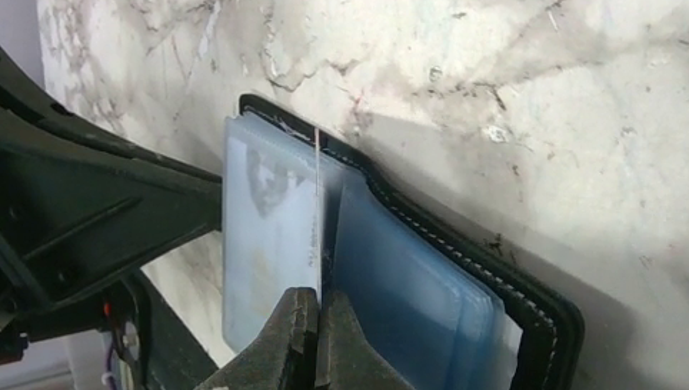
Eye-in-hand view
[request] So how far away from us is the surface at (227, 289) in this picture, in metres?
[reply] The camera is 0.230 metres from the surface at (227, 289).
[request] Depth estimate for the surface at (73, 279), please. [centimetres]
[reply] The depth is 23.7 centimetres.
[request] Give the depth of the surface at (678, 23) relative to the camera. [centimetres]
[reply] It's about 9.8 centimetres away.
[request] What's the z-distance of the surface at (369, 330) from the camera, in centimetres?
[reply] Around 15.9 centimetres.
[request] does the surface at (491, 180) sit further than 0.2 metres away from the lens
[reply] No
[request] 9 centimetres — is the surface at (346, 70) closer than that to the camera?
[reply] No
